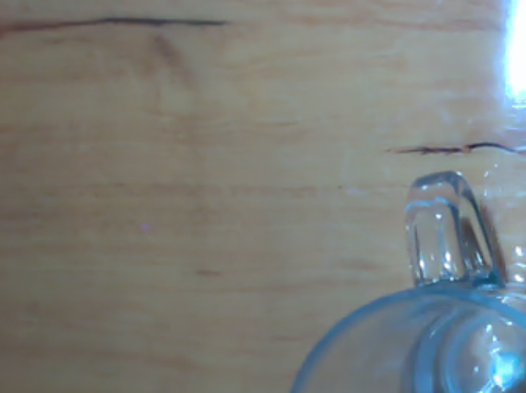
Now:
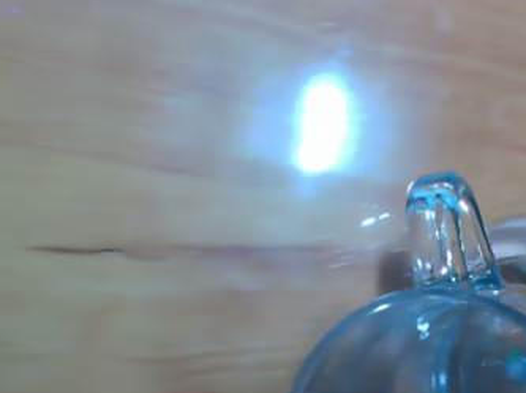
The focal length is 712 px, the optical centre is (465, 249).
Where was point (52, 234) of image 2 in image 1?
[415, 131]
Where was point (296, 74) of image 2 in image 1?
out of view
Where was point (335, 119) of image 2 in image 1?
out of view
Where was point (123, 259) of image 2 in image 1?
[498, 155]
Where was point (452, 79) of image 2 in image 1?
out of view
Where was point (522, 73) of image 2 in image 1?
out of view
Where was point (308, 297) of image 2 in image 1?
out of view
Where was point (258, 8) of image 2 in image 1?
out of view
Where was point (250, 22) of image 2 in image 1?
out of view
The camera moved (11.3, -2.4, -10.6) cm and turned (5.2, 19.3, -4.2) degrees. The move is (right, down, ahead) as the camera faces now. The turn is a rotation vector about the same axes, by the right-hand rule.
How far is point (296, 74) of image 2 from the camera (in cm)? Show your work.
In image 1: out of view, so can't triangulate
Depth by eye ≈ 46.0 cm
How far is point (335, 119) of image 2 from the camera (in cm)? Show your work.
In image 1: out of view, so can't triangulate
Depth by eye ≈ 46.5 cm
